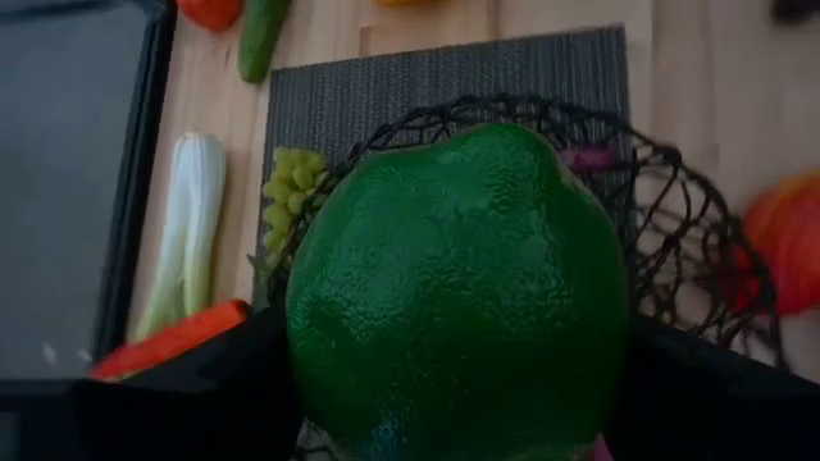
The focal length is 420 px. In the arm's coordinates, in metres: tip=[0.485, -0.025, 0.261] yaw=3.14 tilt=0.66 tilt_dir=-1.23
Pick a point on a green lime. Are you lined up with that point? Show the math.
Green lime: at (455, 295)
Where the gripper would land if lowered vertically: (451, 306)
Gap right in the image ≈ 0.008 m
Gap up in the image ≈ -0.002 m
Image right, in the arm's axes = (cos(yaw), sin(yaw)) = (cos(3.14), sin(3.14)) = (-1.000, 0.002)
Image up, in the arm's axes = (-sin(yaw), cos(yaw)) = (-0.002, -1.000)
Move = gap right * image right + gap up * image up = 0.008 * (-1.000, 0.002) + (-0.002) * (-0.002, -1.000) = (-0.008, 0.002) m
Goal = tip + move = (0.485, -0.025) + (-0.008, 0.002) = (0.477, -0.023) m
Distance to move = sqrt((-0.008)^2 + 0.002^2) = 0.008 m
Lined up (within 0.02 m)? 0.008 < 0.02, so yes
